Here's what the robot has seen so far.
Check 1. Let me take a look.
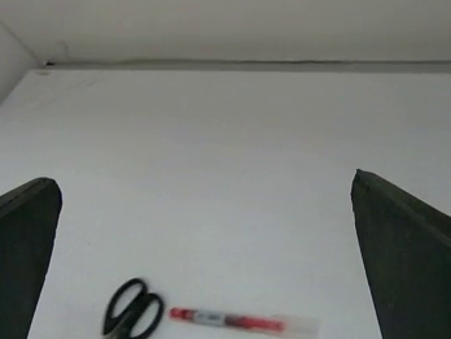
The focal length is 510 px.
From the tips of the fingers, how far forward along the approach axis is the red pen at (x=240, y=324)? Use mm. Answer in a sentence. It's 65 mm.
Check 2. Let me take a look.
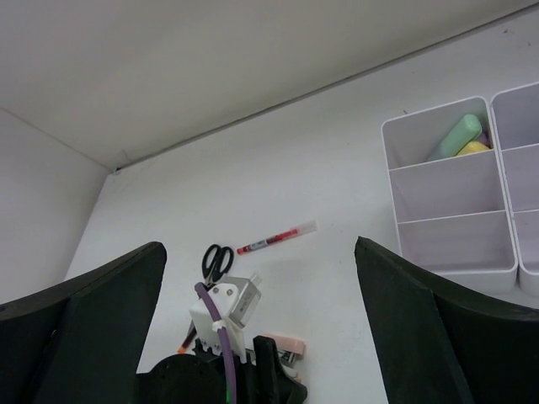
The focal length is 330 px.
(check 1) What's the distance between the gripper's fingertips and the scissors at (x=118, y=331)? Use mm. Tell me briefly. Around 387 mm, I'd say.
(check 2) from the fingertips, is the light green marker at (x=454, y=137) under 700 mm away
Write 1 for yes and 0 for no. 1
